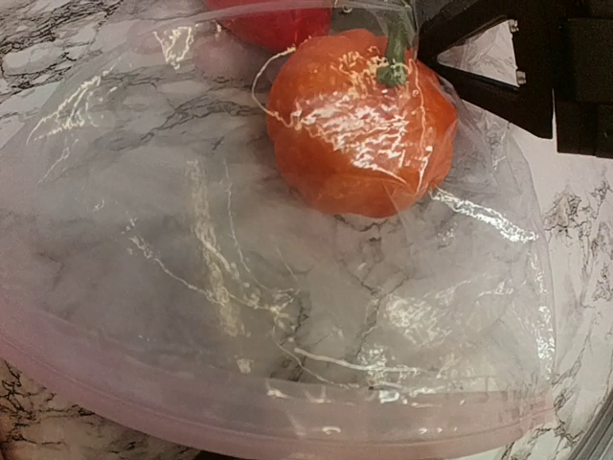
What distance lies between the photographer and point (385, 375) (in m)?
0.136

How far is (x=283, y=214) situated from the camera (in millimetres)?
138

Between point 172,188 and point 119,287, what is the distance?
4.6cm

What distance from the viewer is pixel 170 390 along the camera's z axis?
105 mm

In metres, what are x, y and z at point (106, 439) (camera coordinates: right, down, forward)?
(-0.080, 0.079, 0.091)

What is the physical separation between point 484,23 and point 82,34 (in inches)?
7.72

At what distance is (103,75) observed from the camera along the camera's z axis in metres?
0.122

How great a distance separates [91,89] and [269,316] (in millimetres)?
135

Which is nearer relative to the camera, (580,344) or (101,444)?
(101,444)

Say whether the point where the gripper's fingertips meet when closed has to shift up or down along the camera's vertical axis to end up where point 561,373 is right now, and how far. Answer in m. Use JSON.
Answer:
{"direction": "down", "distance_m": 0.053}

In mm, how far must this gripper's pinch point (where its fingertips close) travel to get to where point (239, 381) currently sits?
36

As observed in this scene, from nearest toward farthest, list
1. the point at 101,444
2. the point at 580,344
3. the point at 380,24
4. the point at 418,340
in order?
the point at 101,444 → the point at 380,24 → the point at 418,340 → the point at 580,344

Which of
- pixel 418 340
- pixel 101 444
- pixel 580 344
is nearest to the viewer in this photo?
pixel 101 444

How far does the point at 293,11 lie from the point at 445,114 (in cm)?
8.4

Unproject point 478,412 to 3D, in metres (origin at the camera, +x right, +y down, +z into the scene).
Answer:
(0.094, 0.099, 0.148)

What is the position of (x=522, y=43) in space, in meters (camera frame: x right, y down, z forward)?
(0.078, -0.071, 0.087)

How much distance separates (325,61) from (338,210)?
0.188 feet

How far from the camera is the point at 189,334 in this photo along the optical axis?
11.3 cm

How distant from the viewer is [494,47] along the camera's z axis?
256 millimetres

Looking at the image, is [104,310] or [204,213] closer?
[104,310]

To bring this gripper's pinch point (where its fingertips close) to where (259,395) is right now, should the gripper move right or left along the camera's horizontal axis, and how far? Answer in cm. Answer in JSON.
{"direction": "left", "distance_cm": 2.2}

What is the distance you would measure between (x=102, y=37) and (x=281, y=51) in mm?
99

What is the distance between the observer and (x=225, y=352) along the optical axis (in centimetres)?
11.6

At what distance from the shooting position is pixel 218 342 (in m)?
0.117

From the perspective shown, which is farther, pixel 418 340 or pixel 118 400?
pixel 418 340

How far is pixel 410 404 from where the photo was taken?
0.136 m

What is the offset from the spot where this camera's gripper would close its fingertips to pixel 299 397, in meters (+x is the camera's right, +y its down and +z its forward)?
(-0.006, 0.012, 0.028)
